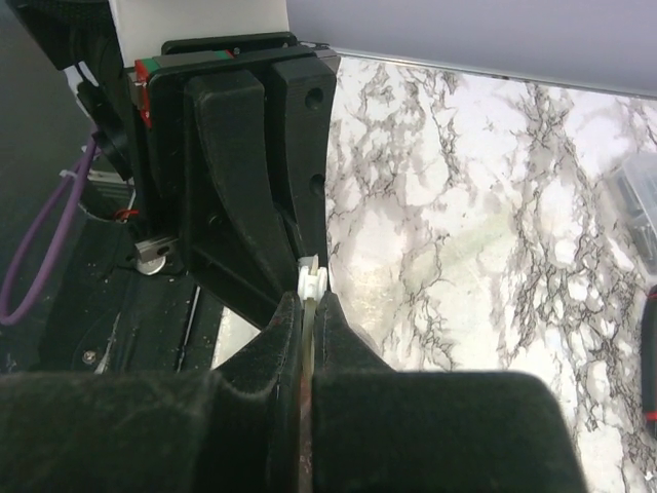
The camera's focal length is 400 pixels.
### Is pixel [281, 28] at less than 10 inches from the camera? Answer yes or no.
Yes.

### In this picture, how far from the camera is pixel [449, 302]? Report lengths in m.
0.40 metres.

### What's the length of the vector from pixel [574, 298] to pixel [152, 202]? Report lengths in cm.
42 centimetres.

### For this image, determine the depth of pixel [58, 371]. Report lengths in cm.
35 centimetres.

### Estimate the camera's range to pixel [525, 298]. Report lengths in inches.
16 inches.

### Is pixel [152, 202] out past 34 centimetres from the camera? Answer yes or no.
No.

